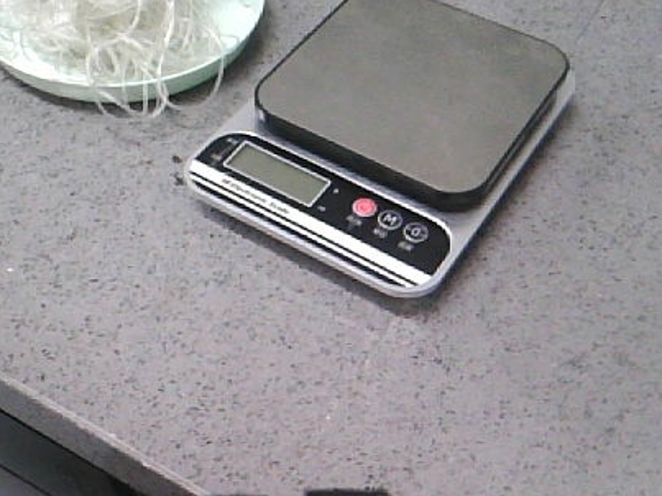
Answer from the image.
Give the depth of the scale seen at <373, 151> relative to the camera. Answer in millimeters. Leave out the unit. 410
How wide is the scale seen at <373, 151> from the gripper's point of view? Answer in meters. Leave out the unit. 0.141
